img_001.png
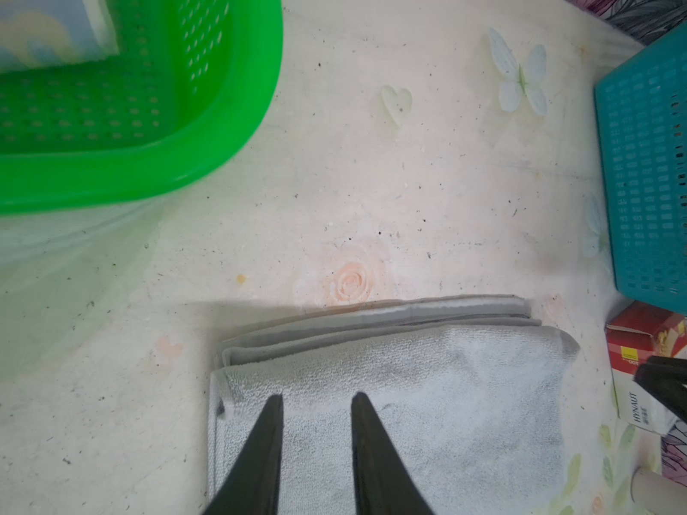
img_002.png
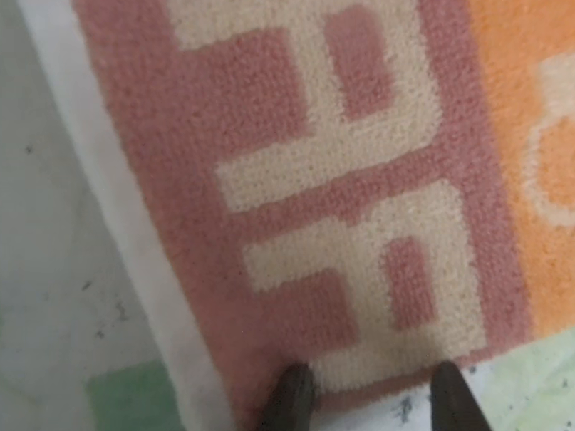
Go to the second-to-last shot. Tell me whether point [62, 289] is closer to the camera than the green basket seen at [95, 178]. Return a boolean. False
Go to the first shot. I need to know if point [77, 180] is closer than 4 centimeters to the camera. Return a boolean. False
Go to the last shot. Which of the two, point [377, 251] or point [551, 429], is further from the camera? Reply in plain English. Point [551, 429] is further away.
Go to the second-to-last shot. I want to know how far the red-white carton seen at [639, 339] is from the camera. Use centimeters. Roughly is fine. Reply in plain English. It's 40 centimeters away.
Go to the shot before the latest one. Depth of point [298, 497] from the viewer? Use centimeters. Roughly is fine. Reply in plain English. Looks like 21 centimeters.
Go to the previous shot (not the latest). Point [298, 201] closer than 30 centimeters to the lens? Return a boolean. True
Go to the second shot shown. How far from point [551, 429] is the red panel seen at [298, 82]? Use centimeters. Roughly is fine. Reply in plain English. About 10 centimeters, straight-line.
